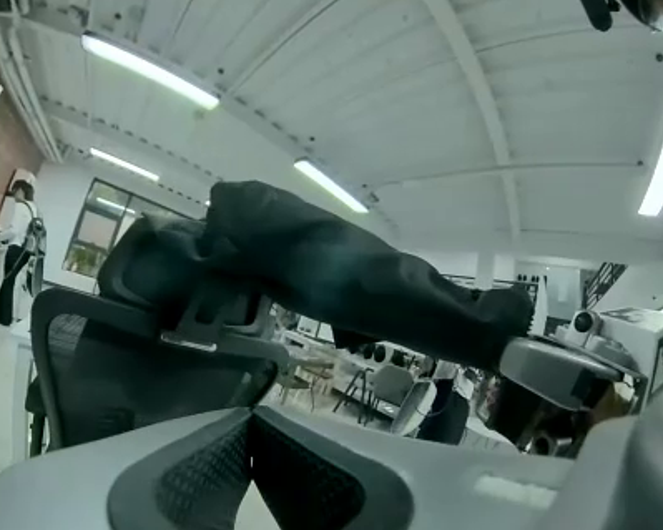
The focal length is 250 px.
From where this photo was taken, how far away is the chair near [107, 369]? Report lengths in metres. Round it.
0.30m.
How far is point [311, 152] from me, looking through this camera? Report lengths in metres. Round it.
2.98m.
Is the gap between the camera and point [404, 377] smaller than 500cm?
Yep.
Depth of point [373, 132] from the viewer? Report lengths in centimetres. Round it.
244cm.
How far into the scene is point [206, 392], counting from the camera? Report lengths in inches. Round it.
17in.
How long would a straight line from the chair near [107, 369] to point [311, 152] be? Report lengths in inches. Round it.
122in.
